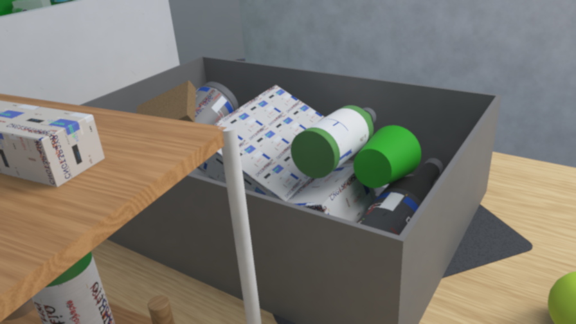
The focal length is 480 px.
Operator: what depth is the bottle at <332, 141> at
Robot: About 611 millimeters.
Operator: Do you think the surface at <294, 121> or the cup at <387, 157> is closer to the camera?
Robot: The cup at <387, 157>.
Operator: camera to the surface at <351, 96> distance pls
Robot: About 853 millimeters.
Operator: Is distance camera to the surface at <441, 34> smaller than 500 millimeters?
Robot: No.
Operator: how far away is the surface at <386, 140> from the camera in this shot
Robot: About 653 millimeters.
